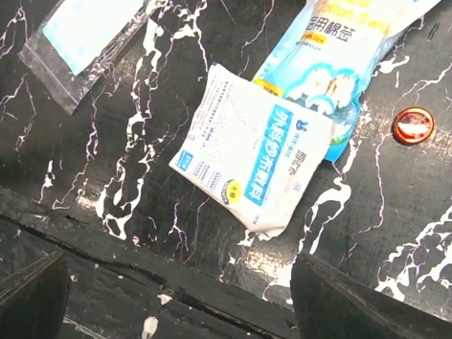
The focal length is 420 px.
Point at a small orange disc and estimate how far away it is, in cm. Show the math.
Location: (413, 124)
Edge pixels: (407, 108), (418, 143)
Apparent size = sqrt((418 - 407)^2 + (143 - 108)^2) = 37 px
Actual size ≈ 2.6 cm
Depth = focal length * actual size / apparent size = 420 * 2.6 / 37 = 29.5 cm
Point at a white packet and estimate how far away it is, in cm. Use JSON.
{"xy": [256, 150], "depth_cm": 30.8}
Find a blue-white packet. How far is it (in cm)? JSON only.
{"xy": [351, 40], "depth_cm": 28.5}
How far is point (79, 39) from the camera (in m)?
0.385
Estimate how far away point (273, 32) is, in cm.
33.0
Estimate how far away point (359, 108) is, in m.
0.289
